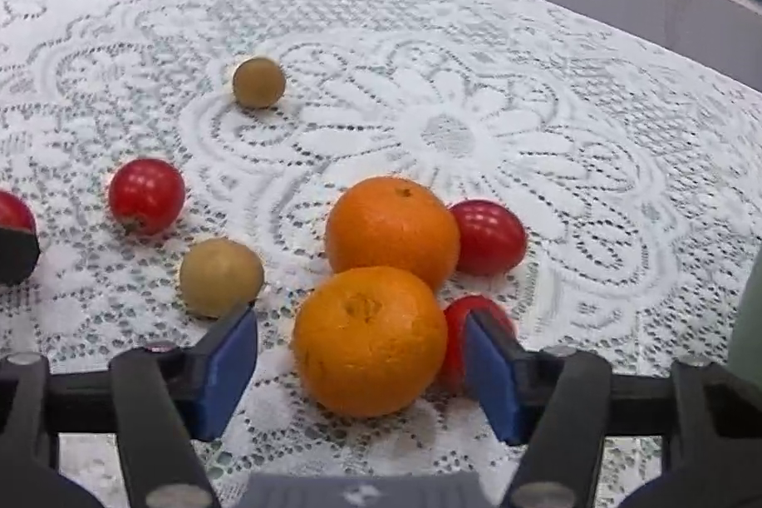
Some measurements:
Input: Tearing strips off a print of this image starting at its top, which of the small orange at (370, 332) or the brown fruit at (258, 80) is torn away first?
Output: The brown fruit
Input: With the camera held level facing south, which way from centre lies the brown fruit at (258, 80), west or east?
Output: East
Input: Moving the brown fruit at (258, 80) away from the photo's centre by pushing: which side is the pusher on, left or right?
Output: Right
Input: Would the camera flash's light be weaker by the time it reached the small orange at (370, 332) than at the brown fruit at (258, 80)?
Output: No
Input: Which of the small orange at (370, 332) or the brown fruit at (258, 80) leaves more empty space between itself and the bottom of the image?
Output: The brown fruit
